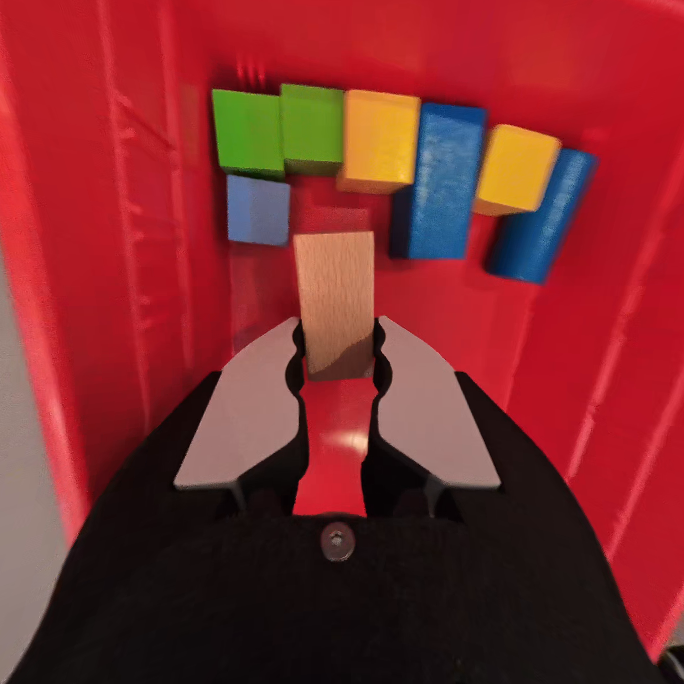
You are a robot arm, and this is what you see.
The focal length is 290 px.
Who's farther from the camera here, the red bin at (111,259) or the long dark blue block at (440,181)? long dark blue block
Straight-line distance, the long dark blue block at (440,181) to the bare wooden block at (335,296)? Give it in inches. No need to be exact. Digits only. 3
is the camera less than 8.9 inches away from point (623,86)
Yes or no? Yes
Which is closer: point (462,11), the pale blue cube at (258,209)? point (462,11)
How far away does the bare wooden block at (335,296) sit from the point where this was shot? Give it in inches. No need to be exact. Digits only. 4
Estimate the distance from the camera to the orange-yellow block at (379,139). Give it in inches. No need to be exact. Digits only. 5
